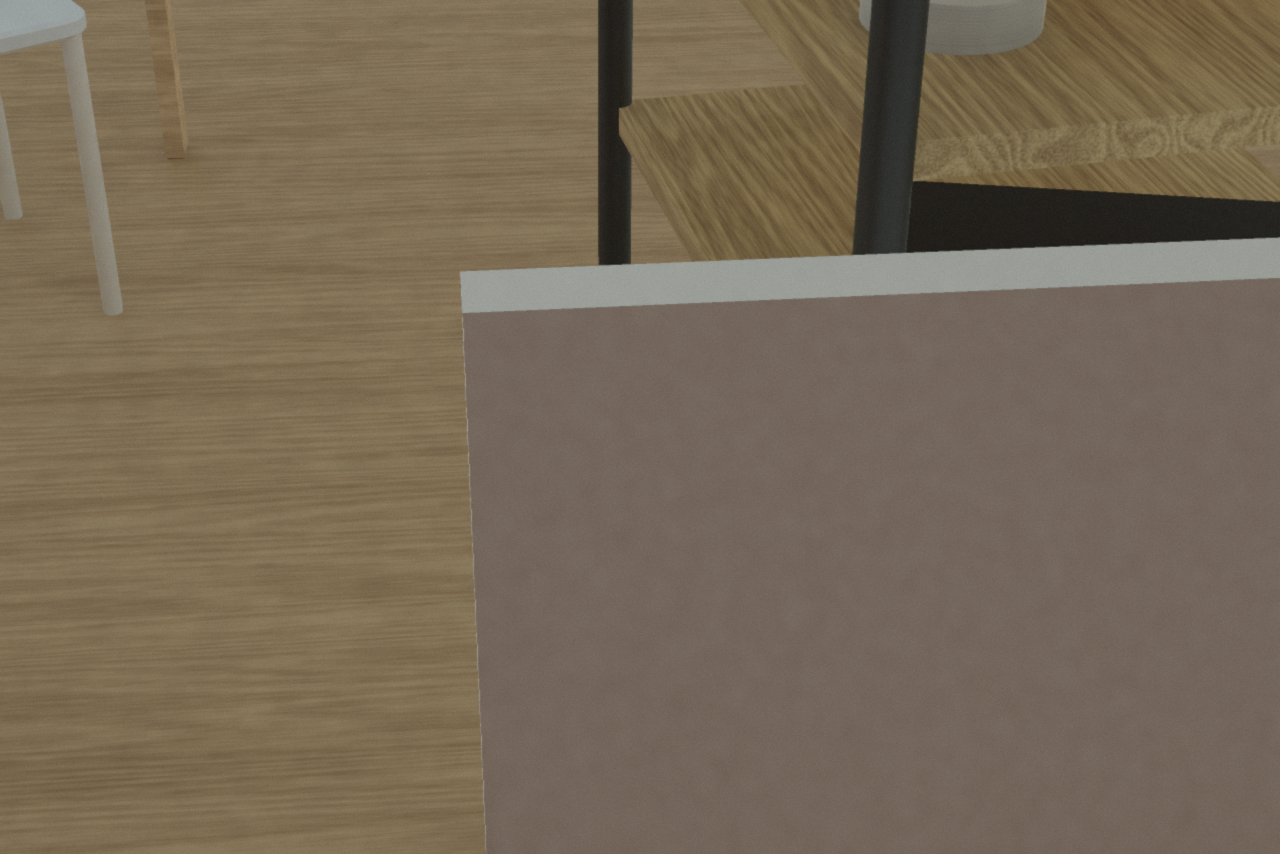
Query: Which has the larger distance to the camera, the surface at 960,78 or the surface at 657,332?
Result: the surface at 960,78
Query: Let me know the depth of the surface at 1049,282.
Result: 46.7 cm
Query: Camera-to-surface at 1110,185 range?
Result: 98.8 cm
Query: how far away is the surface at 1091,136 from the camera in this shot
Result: 68.0 cm
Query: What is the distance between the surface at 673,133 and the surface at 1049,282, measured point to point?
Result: 58.5 cm
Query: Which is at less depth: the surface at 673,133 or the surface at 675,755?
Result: the surface at 675,755
